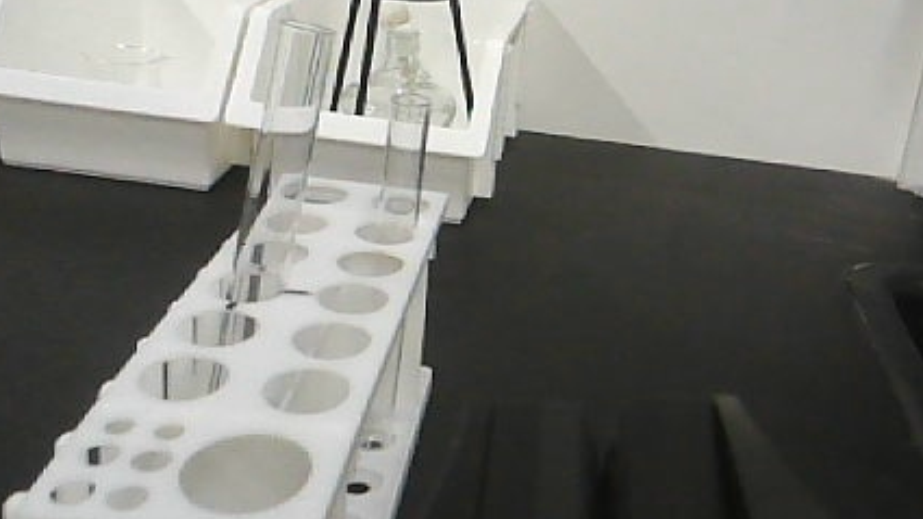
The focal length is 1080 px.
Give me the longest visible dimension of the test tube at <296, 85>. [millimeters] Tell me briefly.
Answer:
The maximum extent of the test tube at <296, 85> is roughly 89 mm.
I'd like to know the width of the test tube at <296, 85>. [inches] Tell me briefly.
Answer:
The real width of the test tube at <296, 85> is roughly 0.7 in.
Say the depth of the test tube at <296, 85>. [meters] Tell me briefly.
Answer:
Relative to the camera, the test tube at <296, 85> sits at a depth of 0.337 m.
